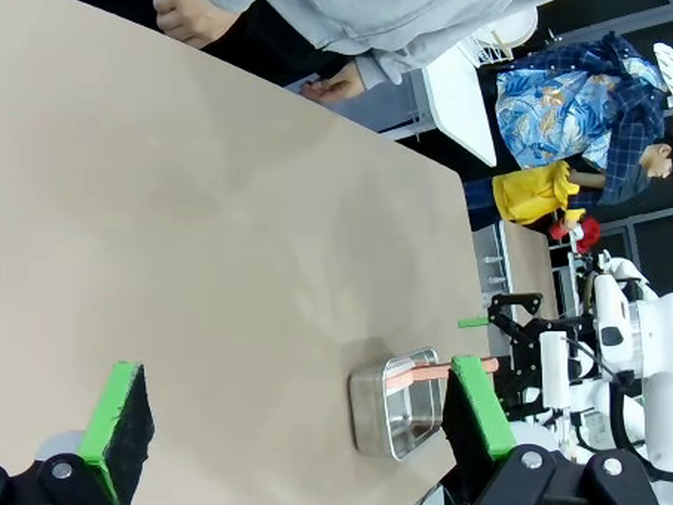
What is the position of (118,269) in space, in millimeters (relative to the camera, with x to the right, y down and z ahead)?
(-169, 15, 396)

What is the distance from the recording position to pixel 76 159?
37.5 cm

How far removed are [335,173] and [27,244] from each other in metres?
0.46

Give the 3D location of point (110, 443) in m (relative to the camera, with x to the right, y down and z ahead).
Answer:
(-0.048, 0.042, 0.105)

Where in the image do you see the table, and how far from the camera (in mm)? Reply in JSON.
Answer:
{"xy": [113, 184], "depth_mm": 404}

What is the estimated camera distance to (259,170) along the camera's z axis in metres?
0.57

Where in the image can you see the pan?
[400, 400]

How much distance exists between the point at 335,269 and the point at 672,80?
164.1 cm

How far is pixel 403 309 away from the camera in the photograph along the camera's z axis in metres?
0.83

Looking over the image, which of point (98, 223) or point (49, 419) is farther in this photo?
point (98, 223)

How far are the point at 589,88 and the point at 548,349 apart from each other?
5.371 feet

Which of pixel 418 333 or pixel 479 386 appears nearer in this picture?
pixel 479 386

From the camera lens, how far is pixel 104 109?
0.41 m

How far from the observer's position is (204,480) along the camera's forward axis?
0.43 meters

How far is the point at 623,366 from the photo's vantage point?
1.688 feet

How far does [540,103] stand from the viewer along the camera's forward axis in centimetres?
185.9

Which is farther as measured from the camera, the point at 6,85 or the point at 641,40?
the point at 641,40

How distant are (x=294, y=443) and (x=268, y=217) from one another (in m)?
0.24

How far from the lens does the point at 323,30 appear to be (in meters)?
0.64
